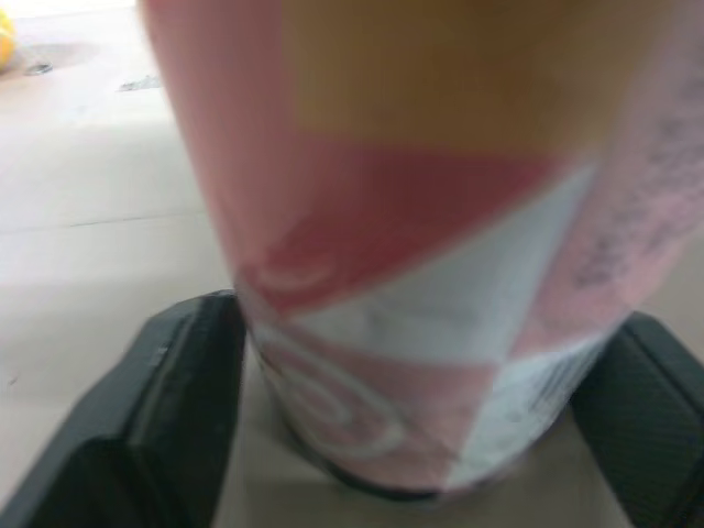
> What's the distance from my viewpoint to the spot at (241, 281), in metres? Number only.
0.064
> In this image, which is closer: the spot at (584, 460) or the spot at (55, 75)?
spot at (584, 460)
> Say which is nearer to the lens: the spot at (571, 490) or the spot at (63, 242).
spot at (571, 490)
